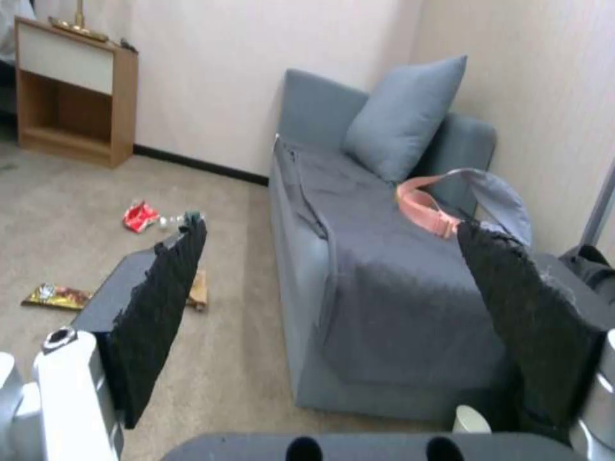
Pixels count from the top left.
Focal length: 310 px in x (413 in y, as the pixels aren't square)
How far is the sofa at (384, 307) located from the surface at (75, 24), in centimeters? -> 177.2 cm
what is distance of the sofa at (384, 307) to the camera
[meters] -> 0.600 m
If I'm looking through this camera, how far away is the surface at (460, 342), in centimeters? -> 66.0 cm
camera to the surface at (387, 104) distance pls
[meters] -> 1.480 m
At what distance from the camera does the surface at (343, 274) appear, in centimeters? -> 57.4 cm
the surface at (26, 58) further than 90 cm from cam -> Yes
